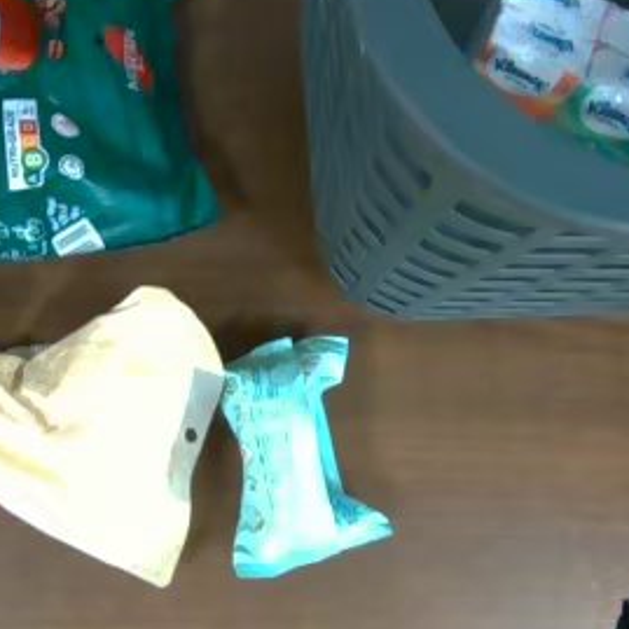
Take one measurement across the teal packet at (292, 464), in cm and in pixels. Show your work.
True span ≈ 11.4 cm
Opposite edges: (265, 345), (315, 562)
Span in the image = sqrt((315 - 265)^2 + (562 - 345)^2) = 223 px
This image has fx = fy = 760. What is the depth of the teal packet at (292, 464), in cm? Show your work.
Distance = focal length * true span / span in the image = 760 * 11.4 / 223 = 38.9 cm
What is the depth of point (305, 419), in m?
0.38
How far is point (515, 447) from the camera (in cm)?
43.7
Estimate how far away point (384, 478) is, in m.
0.42
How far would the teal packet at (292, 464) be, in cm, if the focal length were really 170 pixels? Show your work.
Distance = focal length * true span / span in the image = 170 * 11.4 / 223 = 8.7 cm
